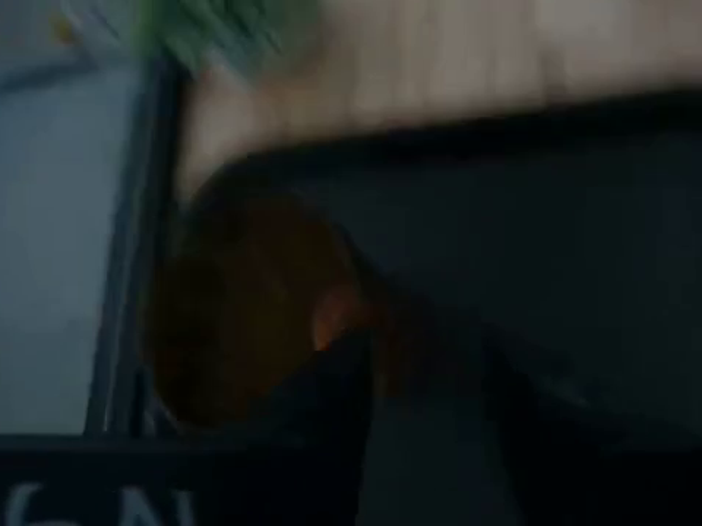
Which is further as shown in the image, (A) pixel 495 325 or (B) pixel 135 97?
(B) pixel 135 97

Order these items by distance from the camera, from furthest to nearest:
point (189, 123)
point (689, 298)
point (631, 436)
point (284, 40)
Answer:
point (189, 123) > point (284, 40) > point (689, 298) > point (631, 436)

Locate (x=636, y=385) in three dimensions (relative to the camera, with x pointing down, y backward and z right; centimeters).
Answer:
(5.3, -19.5, 12.5)

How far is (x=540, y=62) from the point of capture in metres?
0.246

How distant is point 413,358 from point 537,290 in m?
0.071

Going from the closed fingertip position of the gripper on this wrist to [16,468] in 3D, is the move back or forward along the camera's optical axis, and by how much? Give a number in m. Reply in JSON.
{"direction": "back", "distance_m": 0.073}

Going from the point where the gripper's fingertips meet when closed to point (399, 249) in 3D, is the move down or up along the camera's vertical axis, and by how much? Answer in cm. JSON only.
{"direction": "up", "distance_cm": 2.8}

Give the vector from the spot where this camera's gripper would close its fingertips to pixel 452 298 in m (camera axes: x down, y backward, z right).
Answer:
(-0.002, -0.130, 0.032)

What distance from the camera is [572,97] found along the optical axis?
229 mm

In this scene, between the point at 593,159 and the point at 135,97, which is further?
the point at 135,97

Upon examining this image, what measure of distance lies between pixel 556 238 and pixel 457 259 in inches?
1.96

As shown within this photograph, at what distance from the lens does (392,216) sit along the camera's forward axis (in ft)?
0.858

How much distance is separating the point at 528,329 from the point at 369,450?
10.1cm

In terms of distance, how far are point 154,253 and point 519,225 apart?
224 mm

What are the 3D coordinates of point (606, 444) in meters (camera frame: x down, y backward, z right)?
(0.023, -0.056, 0.032)

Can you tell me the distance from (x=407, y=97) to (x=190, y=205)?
0.154m

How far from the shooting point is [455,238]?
244 mm

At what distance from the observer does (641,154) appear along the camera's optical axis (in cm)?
21.4

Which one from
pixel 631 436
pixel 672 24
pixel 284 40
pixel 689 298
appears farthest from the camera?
pixel 284 40

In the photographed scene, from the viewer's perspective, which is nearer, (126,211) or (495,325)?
(495,325)

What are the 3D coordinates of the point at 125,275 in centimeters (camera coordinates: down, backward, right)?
(0.8, -31.1, -14.2)

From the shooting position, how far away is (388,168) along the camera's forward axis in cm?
26.9

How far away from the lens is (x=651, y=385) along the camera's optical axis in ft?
0.633

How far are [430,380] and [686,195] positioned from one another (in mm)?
148

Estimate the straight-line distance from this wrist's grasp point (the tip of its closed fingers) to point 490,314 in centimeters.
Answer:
13.0

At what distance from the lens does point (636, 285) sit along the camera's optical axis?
203mm

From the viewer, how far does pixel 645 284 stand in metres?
0.202
